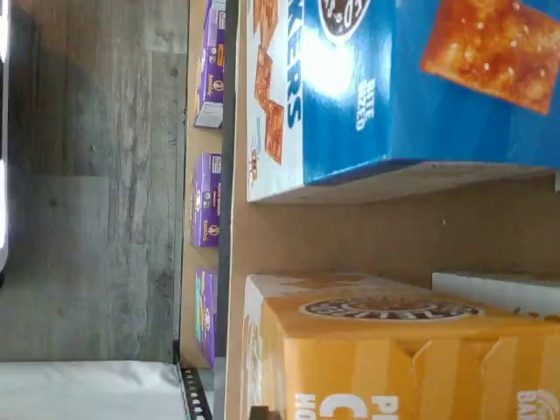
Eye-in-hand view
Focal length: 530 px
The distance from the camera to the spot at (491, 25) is 12.7 cm.
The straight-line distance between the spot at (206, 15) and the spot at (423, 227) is 71.7 cm.
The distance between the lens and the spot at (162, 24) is 103.7 cm.
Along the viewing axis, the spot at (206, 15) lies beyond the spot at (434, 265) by 57.0 cm.
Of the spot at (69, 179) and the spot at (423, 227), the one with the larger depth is the spot at (69, 179).
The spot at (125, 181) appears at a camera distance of 100.9 cm.
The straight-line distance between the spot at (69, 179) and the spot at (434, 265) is 80.8 cm.
